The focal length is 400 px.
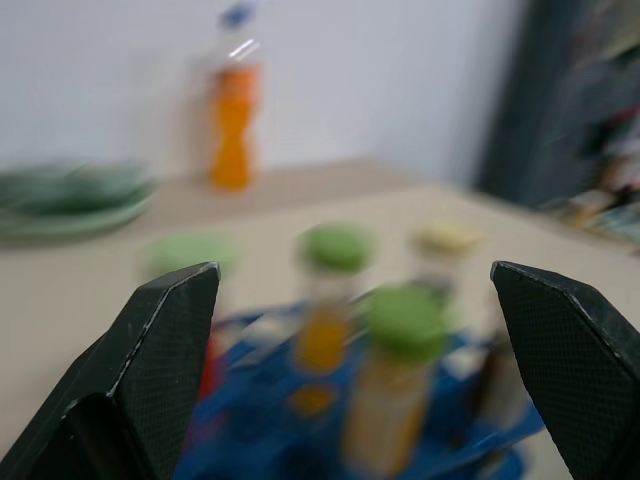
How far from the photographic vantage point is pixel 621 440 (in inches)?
2.39

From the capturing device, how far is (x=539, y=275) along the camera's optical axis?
0.084 metres

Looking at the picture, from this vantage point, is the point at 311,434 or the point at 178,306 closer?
the point at 178,306

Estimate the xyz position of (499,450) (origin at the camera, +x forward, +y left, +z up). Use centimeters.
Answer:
(20.0, -9.2, -10.8)

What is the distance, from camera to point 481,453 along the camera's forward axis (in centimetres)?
19.3

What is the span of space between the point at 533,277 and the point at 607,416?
30mm

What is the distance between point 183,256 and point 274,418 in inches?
3.51

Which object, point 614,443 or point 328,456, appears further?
point 328,456

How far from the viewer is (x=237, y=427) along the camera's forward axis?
0.178 metres

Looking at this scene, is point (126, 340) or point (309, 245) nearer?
point (126, 340)

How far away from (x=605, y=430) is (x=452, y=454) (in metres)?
0.142

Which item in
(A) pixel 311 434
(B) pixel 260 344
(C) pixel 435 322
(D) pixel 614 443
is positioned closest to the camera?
(D) pixel 614 443

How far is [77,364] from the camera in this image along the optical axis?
60 mm

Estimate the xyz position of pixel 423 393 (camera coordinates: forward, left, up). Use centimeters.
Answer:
(16.1, -4.2, -6.3)

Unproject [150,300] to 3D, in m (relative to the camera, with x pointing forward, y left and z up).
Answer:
(0.071, 0.030, -0.011)

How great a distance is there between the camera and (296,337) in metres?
0.237

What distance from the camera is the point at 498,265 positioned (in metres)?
0.099

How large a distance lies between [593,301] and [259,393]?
6.44 inches

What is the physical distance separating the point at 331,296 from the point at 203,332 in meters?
0.115

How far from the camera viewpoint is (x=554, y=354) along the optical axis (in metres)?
0.076

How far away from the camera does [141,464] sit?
6.1cm

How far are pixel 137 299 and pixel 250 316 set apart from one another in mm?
187

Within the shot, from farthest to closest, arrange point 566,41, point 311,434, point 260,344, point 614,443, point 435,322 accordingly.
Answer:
point 566,41, point 260,344, point 311,434, point 435,322, point 614,443
